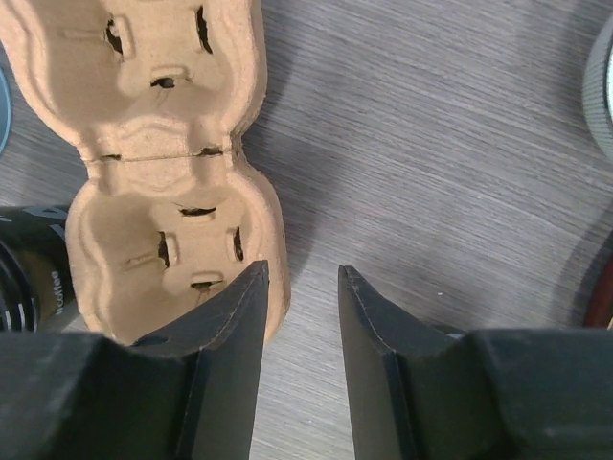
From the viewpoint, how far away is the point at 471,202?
22.6 cm

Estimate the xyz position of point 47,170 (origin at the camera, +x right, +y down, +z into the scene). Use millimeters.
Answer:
(-170, -39, 243)

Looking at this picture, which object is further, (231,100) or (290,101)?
(290,101)

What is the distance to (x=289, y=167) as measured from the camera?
230 millimetres

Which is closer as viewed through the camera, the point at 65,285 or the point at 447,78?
the point at 65,285

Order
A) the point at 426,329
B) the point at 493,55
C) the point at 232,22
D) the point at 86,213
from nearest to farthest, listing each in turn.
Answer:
1. the point at 426,329
2. the point at 232,22
3. the point at 86,213
4. the point at 493,55

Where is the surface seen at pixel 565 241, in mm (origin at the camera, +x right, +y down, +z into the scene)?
(157, 7, 226)

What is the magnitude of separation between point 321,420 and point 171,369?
24.7 centimetres

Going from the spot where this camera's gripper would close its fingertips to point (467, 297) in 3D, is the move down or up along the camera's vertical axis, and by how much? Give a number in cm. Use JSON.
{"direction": "down", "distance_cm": 2.5}

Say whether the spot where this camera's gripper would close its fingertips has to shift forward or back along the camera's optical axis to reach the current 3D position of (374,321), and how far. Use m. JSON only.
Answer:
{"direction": "back", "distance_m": 0.061}

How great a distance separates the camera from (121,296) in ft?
0.64

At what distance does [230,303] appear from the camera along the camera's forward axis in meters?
0.10

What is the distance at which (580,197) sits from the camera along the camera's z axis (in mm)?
220

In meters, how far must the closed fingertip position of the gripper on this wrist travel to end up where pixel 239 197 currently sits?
0.05

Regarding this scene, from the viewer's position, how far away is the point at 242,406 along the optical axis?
0.310 feet

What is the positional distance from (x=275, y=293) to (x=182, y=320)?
95 millimetres

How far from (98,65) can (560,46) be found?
244mm

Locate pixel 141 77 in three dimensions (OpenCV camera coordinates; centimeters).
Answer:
(-8.5, -7.8, 19.0)

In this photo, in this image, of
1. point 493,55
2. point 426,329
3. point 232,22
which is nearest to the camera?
point 426,329

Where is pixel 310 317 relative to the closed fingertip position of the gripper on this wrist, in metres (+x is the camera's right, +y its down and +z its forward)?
(0.005, 0.040, 0.099)

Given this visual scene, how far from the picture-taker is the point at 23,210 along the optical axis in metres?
0.19

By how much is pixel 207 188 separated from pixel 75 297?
0.293 feet

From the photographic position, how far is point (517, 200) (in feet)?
0.73

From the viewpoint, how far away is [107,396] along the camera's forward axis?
3.8cm

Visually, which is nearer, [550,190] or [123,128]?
[123,128]

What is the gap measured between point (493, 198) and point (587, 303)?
3.57 inches

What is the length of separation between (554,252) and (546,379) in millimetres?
235
